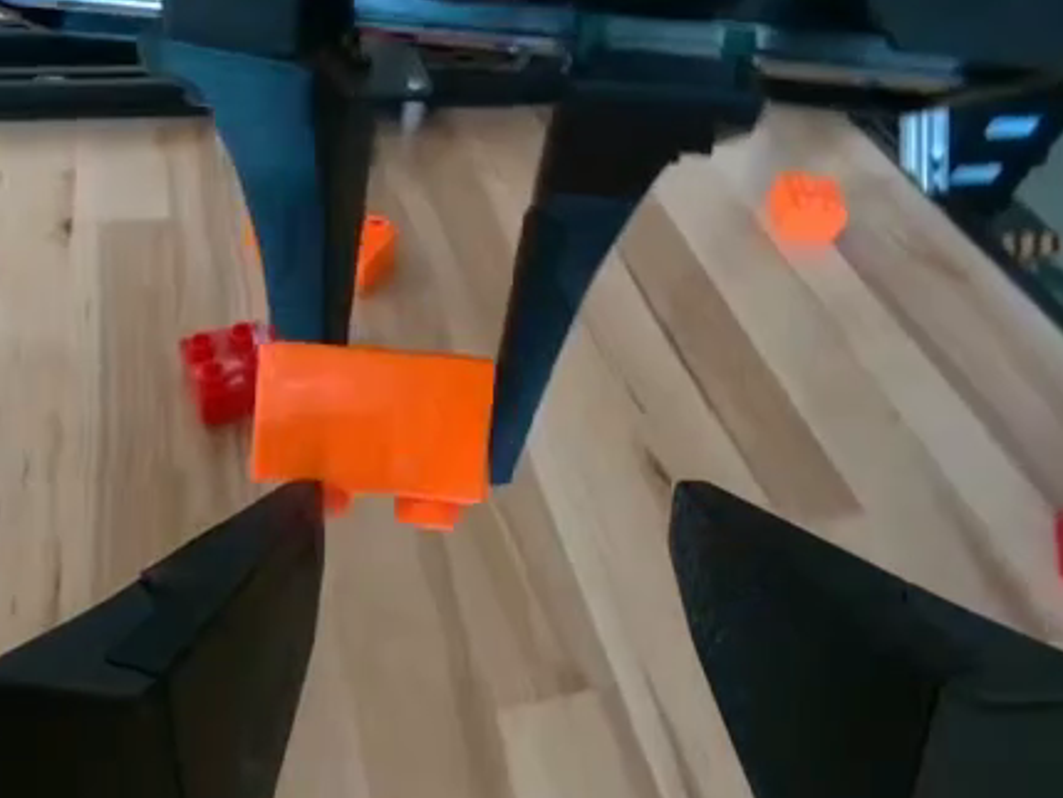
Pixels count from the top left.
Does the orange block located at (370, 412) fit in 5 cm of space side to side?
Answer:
yep
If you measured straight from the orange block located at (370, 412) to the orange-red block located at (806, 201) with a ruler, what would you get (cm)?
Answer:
~38.4 cm
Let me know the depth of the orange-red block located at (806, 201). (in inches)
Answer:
~17.1 in
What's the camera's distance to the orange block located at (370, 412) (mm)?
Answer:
~130 mm
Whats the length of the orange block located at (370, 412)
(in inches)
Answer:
~1.5 in
